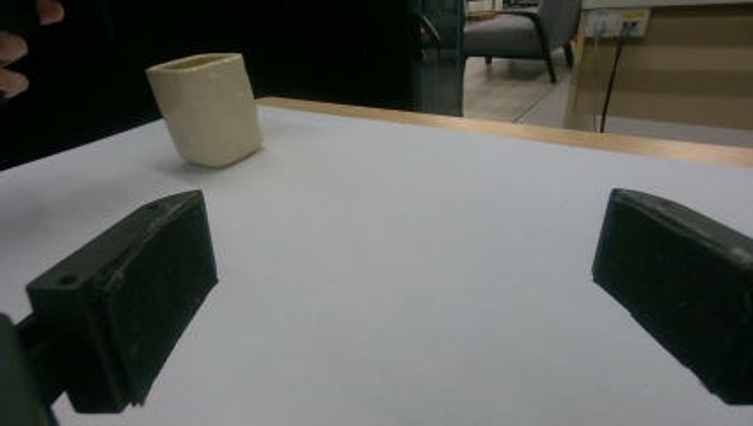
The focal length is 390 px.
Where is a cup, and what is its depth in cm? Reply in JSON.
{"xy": [199, 84], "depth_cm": 38.0}
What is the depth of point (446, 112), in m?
2.111
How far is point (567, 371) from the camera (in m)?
0.178
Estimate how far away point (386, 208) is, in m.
0.322
